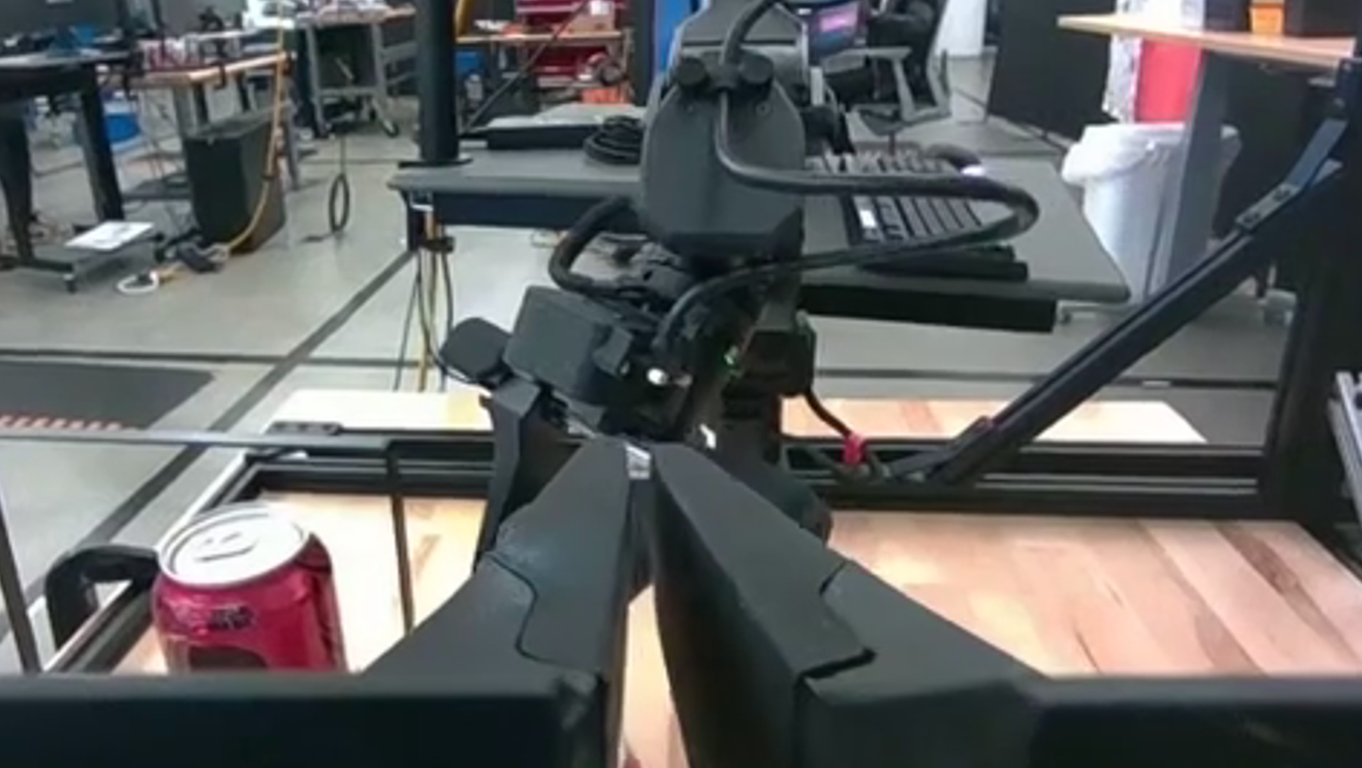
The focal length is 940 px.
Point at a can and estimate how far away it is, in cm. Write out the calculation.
Location: (246, 610)
Opposite edges: (156, 588), (332, 585)
Apparent size = √((332 − 156)² + (588 − 585)²) = 176 px
True size ≈ 6.1 cm
Distance from the camera = focal length × true size / apparent size = 940 × 6.1 / 176 = 32.6 cm
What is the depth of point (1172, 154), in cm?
299.5
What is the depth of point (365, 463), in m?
0.708
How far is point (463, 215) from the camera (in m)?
1.093
